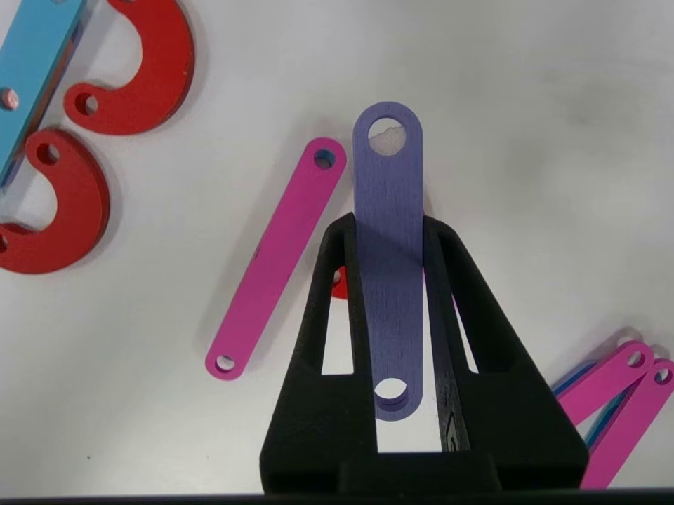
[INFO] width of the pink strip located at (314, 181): 0.8 inches
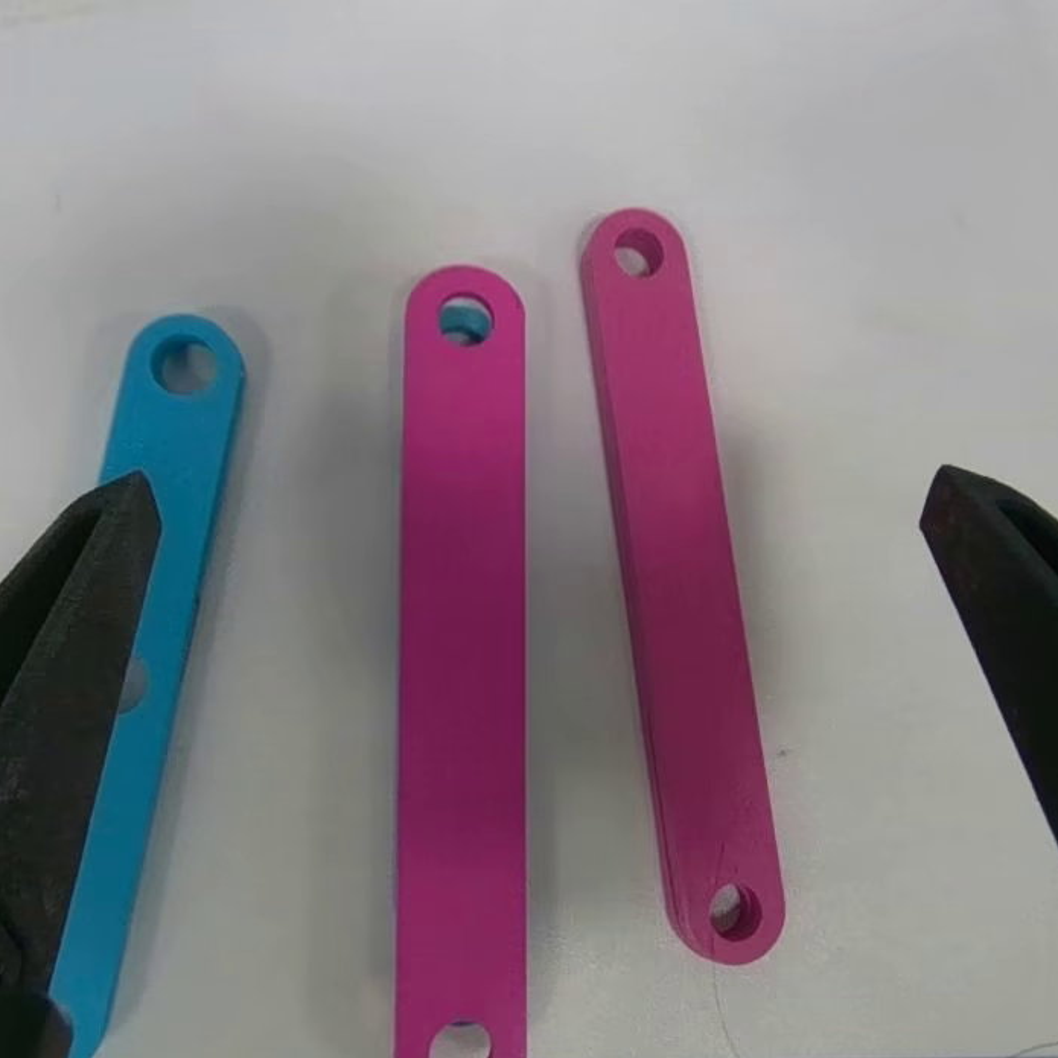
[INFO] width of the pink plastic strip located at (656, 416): 0.8 inches
